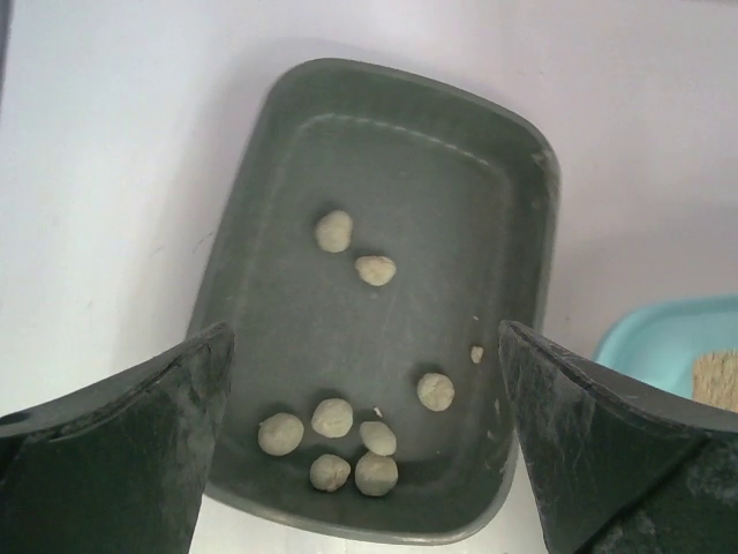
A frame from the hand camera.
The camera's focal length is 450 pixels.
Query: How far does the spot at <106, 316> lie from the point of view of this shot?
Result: Estimated at 14.4 in.
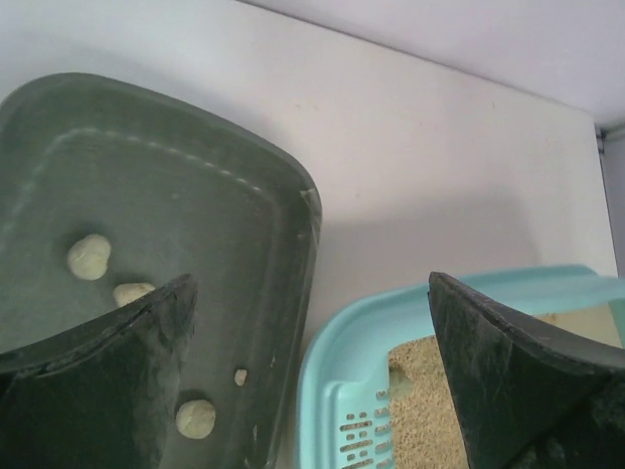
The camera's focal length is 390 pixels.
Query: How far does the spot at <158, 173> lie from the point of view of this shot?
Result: Estimated at 14.3 in.
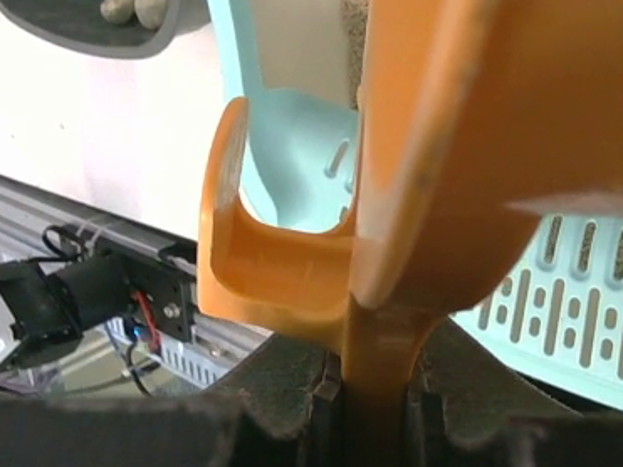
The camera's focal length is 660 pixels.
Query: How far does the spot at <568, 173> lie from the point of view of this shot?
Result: Estimated at 2.5 in.
